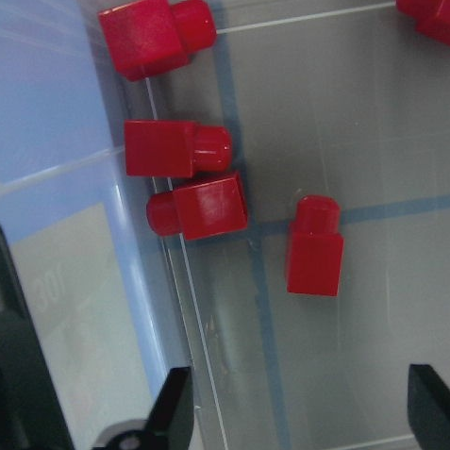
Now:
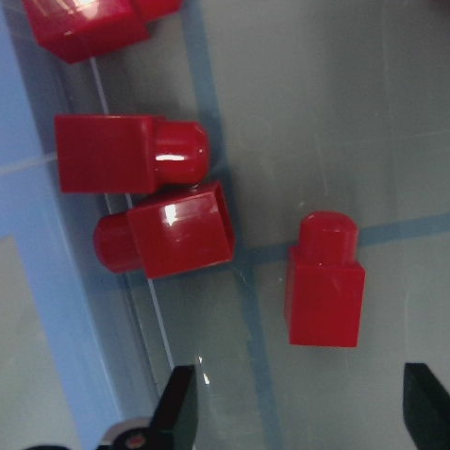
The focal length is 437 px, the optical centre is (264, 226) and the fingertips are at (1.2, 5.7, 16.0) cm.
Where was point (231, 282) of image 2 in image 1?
[245, 248]
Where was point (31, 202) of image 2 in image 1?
[107, 182]
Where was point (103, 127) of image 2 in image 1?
[158, 130]
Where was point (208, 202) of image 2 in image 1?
[231, 185]
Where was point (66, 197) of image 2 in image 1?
[129, 179]
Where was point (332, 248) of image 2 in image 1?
[320, 222]
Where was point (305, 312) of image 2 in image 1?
[299, 269]
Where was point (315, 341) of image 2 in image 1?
[305, 290]
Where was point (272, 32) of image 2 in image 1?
[281, 60]
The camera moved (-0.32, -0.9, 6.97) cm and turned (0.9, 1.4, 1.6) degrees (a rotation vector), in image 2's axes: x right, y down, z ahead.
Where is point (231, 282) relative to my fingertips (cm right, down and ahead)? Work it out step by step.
In image 1: (245, 248)
Lens distortion: small
Corrected for the turn = (245, 248) rotated by (-0.9, -1.4, -1.6) degrees = (235, 256)
Shift in y = 256 - 282 = -26 px
Pixels from centre = 256 - 226 = 30 px
Depth = (focal length · move down - pixels from centre · move ahead) / shift = (437 · (-0.9) - 30 · 6.97) / (-26) = (-393.3 - 209.1) / (-26) = -602.4 / (-26) = 23.2 cm
Right of the camera = (x - centre x) · depth / focal length = (231 - 264) · 23.2 / 437 = -1.8 cm
Down from the camera = (y - centre y) · depth / focal length = (282 - 226) · 23.2 / 437 = 3.0 cm
Offset = (right, down, depth) - fingertips = (-1.8, 3.0, 23.2) - (1.2, 5.7, 16.0) = (-3.0, -2.7, 7.2) cm
Between the fingers? no
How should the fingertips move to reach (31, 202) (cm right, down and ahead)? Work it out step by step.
In image 1: (107, 182)
Lens distortion: small
Corrected for the turn = (107, 182) rotated by (-0.9, -1.4, -1.6) degrees = (94, 193)
Shift in x = 94 - 31 = 63 px
Pixels from centre = 94 - 264 = -170 px
Depth = (focal length · move right - pixels from centre · move ahead) / shift = (437 · (-0.32) - (-170) · 6.97) / 63 = (-139.84 - (-1184.9)) / 63 = 1045.06 / 63 = 16.6 cm
Right of the camera = (x - centre x) · depth / focal length = (31 - 264) · 16.6 / 437 = -8.9 cm
Down from the camera = (y - centre y) · depth / focal length = (202 - 226) · 16.6 / 437 = -0.9 cm
Offset = (right, down, depth) - fingertips = (-8.9, -0.9, 16.6) - (1.2, 5.7, 16.0) = (-10.1, -6.6, 0.6) cm
Between the fingers? no
